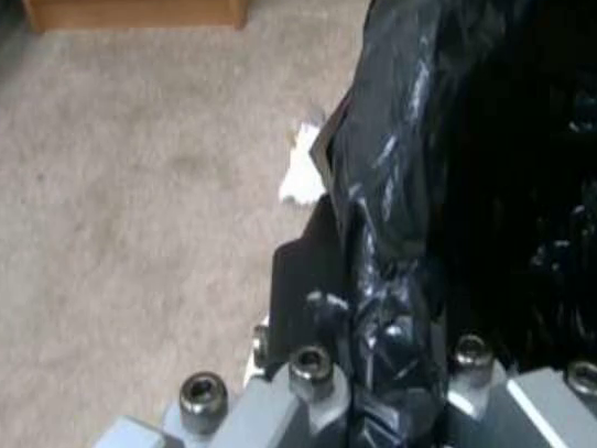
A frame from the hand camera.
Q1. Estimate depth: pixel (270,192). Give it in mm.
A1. 662

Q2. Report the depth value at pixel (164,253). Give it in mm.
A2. 627

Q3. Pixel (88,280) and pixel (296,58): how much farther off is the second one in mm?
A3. 195

